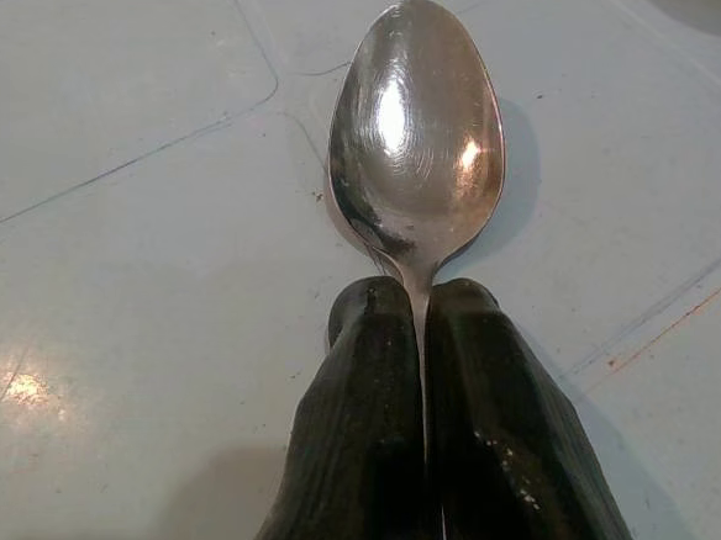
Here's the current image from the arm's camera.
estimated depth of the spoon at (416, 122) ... 11.6cm.
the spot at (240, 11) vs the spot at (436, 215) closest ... The spot at (436, 215).
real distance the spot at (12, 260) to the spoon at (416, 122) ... 10.4cm.
